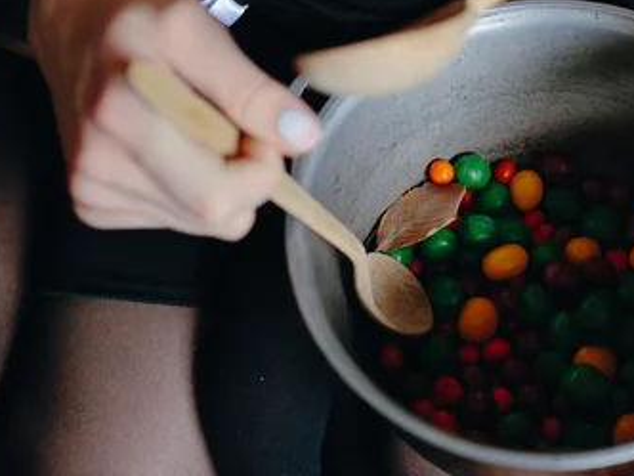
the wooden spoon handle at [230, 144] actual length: 12.9 centimetres
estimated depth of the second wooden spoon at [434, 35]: 79.7 centimetres
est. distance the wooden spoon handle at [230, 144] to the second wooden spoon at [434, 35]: 11.9 centimetres
